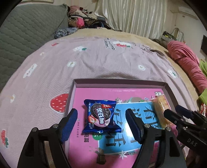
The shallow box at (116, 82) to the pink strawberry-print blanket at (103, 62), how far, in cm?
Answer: 11.7 centimeters
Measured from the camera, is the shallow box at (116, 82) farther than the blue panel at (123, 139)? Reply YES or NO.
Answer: YES
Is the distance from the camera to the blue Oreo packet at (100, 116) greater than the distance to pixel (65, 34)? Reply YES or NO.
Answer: NO
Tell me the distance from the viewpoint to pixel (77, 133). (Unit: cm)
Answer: 13.7 centimeters
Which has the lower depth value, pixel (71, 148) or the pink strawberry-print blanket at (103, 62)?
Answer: pixel (71, 148)
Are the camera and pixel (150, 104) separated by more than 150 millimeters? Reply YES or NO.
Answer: YES
